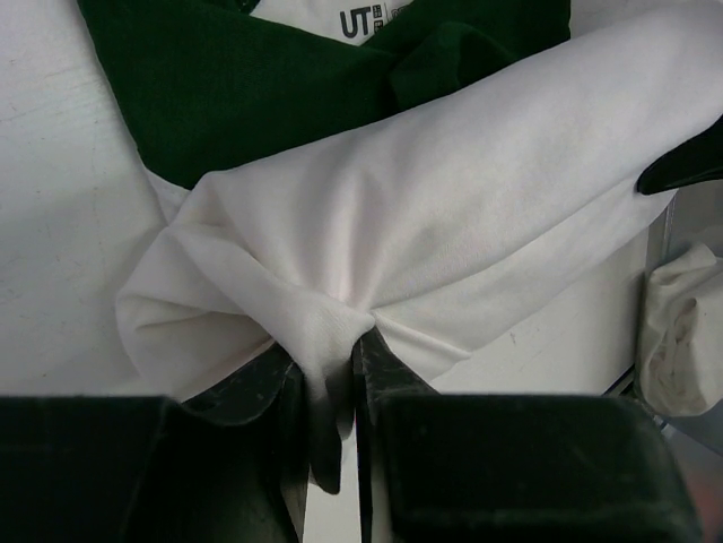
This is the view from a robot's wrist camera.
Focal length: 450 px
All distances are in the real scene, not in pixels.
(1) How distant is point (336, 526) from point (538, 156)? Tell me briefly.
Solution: Straight line: 220 mm.
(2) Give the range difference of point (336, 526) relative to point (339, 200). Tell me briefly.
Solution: Roughly 108 mm.
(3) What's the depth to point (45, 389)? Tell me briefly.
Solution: Roughly 160 mm from the viewpoint.
